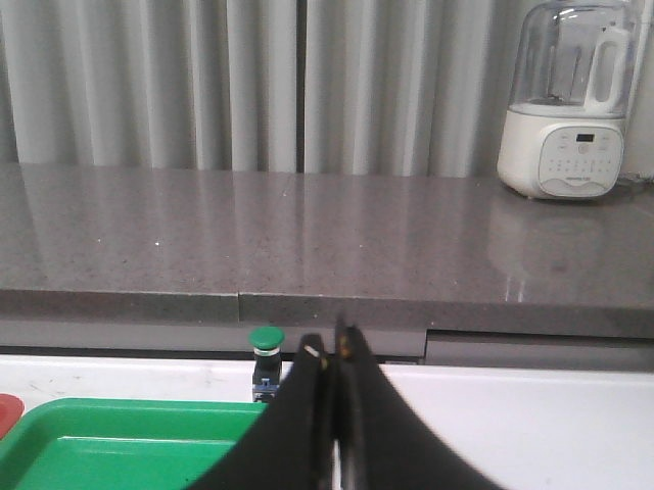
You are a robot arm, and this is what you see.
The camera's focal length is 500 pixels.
Estimate the distance from the camera to pixel x=93, y=51. Reply in plain English.
It's roughly 1.080 metres from the lens.
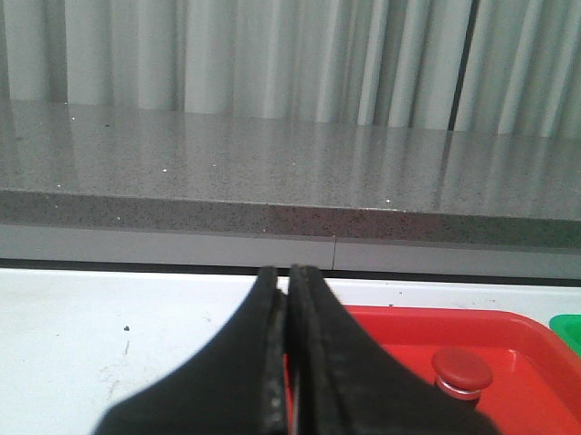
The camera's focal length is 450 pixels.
Estimate the distance from the camera to pixel x=105, y=208. Reply in plain English.
It's roughly 0.513 metres from the lens.
